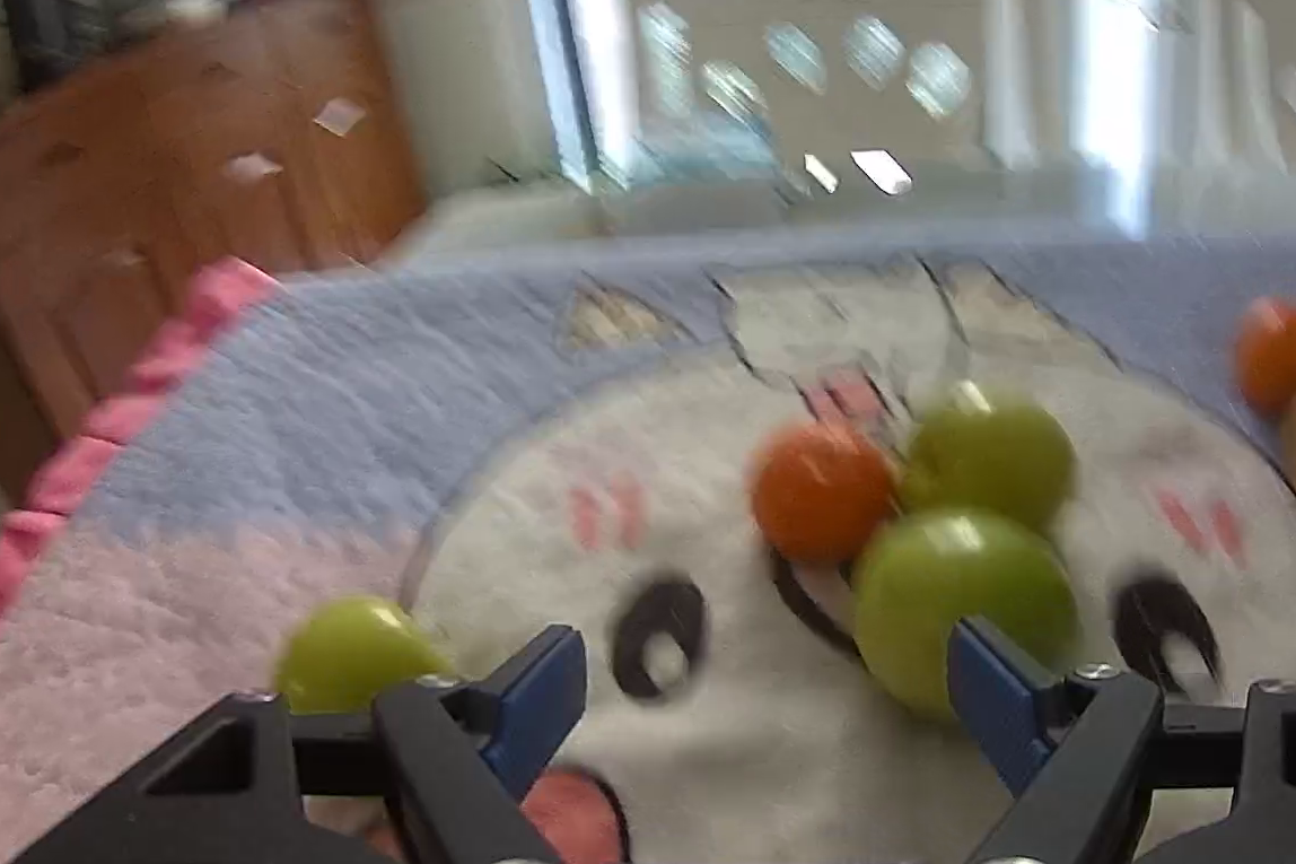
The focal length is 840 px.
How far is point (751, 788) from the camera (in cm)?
18.0
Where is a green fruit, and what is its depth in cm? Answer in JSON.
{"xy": [940, 569], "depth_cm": 17.8}
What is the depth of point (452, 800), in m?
0.070
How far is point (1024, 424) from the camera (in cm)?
21.9
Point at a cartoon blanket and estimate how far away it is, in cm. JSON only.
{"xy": [508, 446], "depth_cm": 29.4}
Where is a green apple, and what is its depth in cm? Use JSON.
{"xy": [357, 645], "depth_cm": 17.8}
